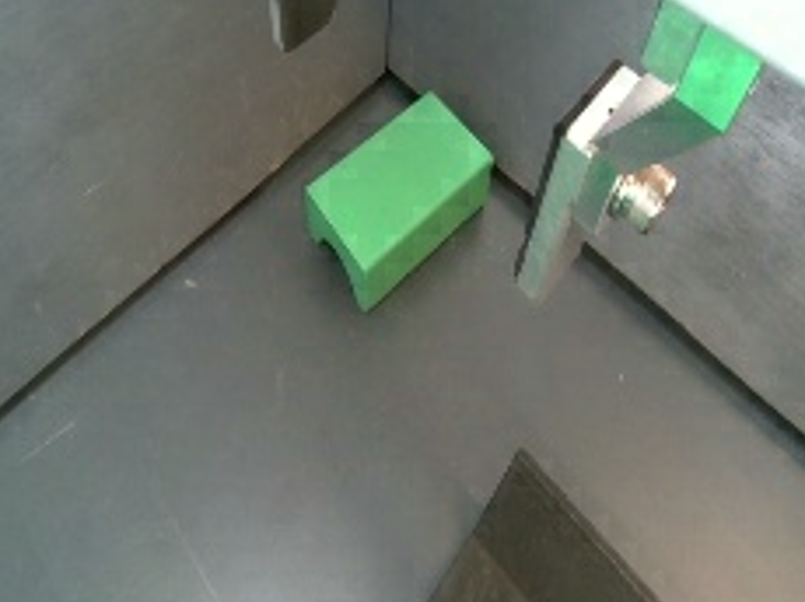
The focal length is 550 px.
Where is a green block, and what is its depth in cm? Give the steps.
Location: (421, 176)
Opposite edges: (338, 249), (467, 131)
Size in the image = √((467 - 338)² + (249 - 131)²) = 175 px
True size ≈ 10.1 cm
Depth = focal length × true size / size in the image = 550 × 10.1 / 175 = 31.7 cm
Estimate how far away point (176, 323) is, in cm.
32.1
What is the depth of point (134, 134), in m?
0.318
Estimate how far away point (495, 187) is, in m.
0.368
